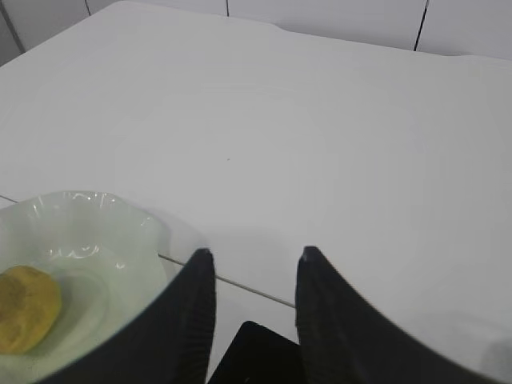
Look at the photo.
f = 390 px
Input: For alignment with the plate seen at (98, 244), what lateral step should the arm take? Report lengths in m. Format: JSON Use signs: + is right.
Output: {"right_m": -0.160}
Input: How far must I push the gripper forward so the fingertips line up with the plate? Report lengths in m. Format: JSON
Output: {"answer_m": 0.257}
